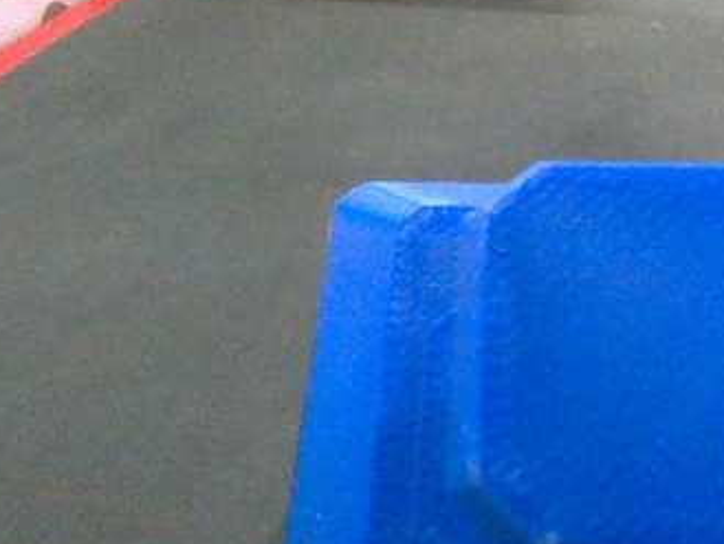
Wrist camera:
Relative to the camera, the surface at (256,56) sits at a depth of 0.90 m.
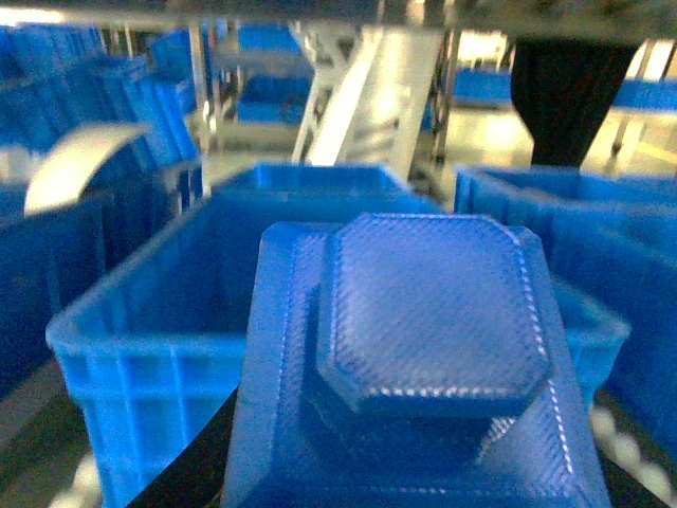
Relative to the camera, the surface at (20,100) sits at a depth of 0.58 m.
